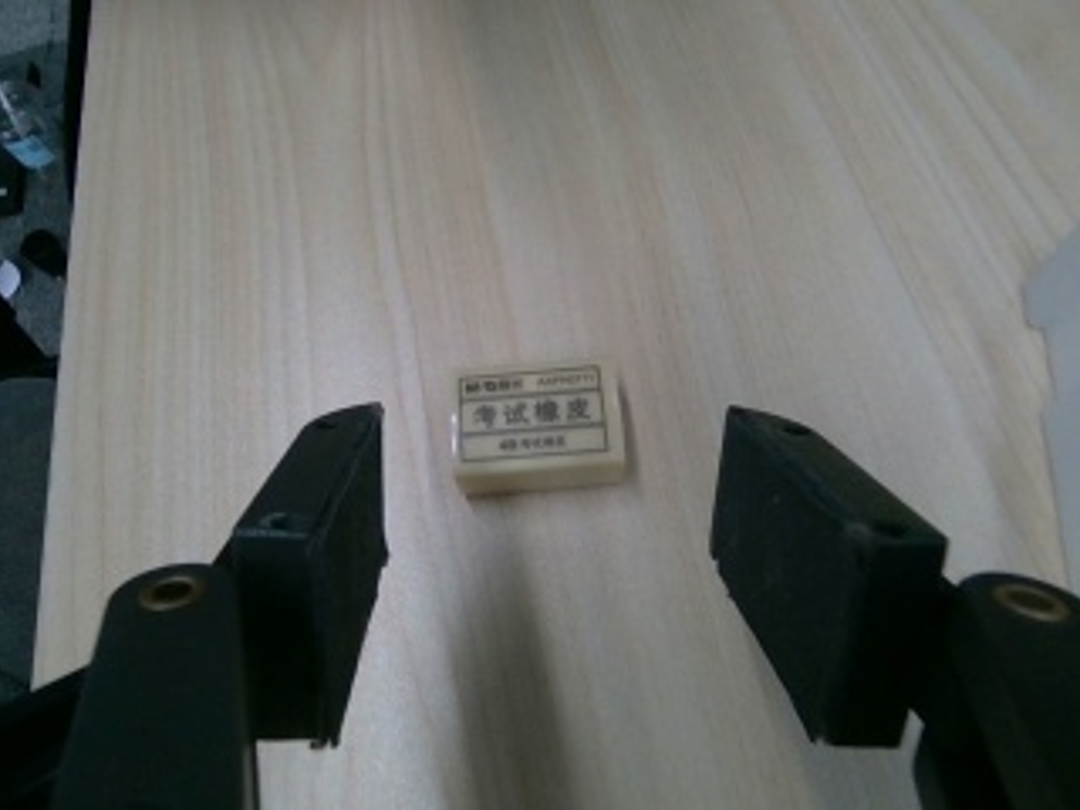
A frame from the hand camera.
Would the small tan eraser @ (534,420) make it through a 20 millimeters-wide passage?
no

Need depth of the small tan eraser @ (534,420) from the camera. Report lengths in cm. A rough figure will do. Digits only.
14

